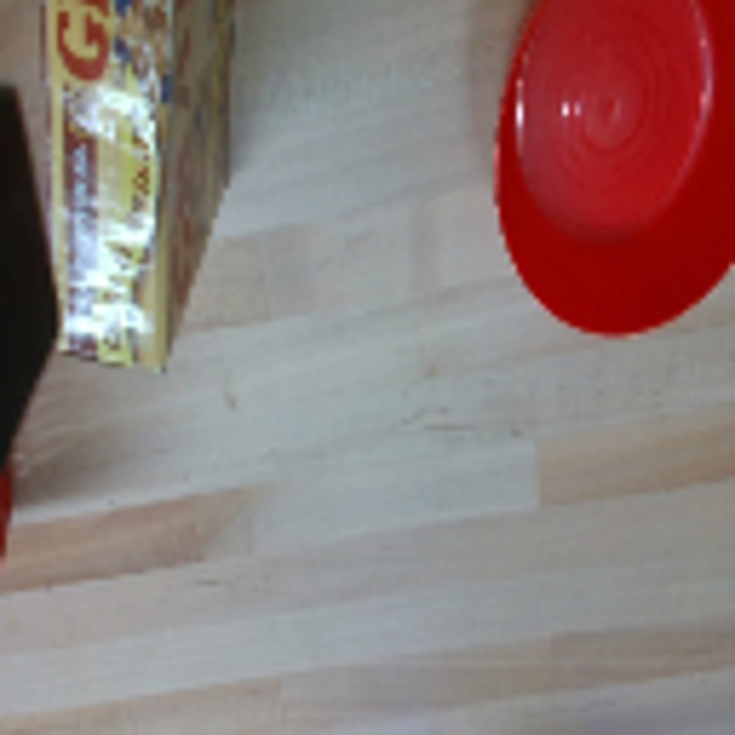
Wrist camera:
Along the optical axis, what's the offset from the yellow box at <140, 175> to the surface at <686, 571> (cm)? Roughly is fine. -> 20 centimetres
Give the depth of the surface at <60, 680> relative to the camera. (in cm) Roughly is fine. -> 45 centimetres
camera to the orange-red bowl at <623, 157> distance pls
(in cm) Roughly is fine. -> 33 centimetres
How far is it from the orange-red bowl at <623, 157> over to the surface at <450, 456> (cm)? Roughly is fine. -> 14 centimetres
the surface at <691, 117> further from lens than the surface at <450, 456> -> No
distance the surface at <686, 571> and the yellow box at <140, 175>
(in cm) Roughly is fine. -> 35 centimetres
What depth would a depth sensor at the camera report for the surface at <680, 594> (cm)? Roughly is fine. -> 42 centimetres
